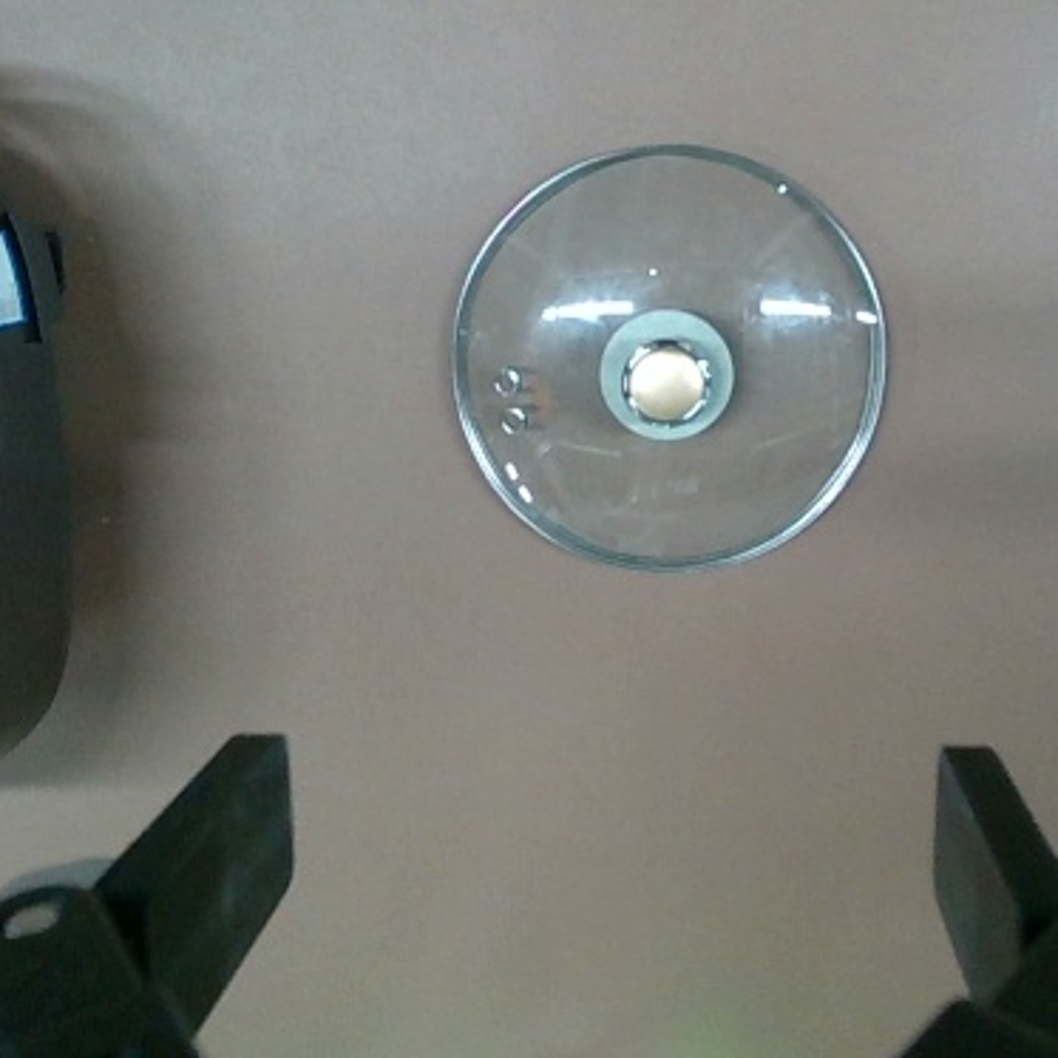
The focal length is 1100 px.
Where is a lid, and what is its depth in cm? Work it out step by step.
Location: (670, 336)
Endpoints: (455, 358), (883, 358)
Apparent size = 883 - 455 = 428 px
Actual size: about 24.1 cm
Depth = focal length * actual size / apparent size = 1100 * 24.1 / 428 = 61.9 cm
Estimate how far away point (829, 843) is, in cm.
67.2
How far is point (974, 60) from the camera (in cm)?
59.5
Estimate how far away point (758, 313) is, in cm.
61.6
